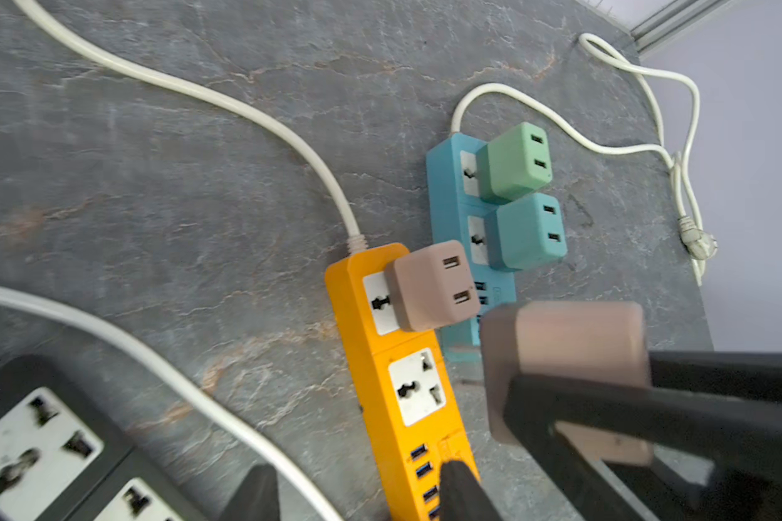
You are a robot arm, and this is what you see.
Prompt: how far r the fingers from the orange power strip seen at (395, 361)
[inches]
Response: Approximately 6.1 in

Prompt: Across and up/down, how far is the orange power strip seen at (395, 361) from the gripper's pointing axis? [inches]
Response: 1.1 in right, 3.0 in down

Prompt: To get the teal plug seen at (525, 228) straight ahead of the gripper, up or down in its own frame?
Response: Down

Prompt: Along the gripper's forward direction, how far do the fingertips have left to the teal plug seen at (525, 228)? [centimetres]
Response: Approximately 19.4 cm

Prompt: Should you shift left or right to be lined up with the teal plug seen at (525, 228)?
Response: Right

